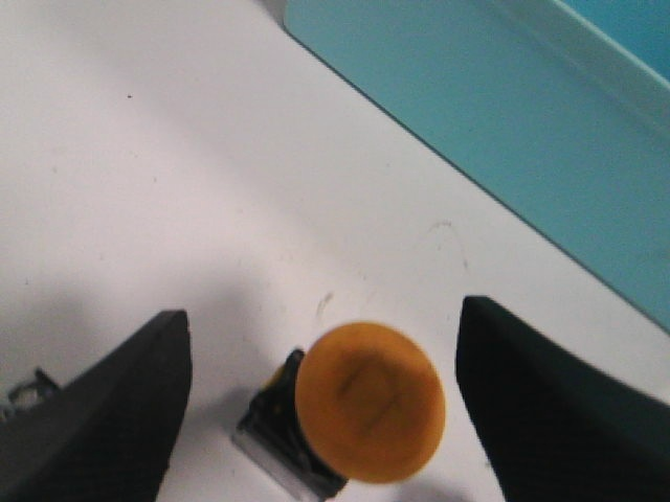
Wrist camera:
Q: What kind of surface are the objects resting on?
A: A flat, whitish surface with dark marks
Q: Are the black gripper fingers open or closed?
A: Open
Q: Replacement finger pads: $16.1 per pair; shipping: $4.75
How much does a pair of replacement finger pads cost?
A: $16.1 per pair
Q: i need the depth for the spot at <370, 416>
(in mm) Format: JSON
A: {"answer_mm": 117}
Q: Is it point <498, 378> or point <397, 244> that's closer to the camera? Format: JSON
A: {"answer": "point <498, 378>"}
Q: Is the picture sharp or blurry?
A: Somewhat blurry
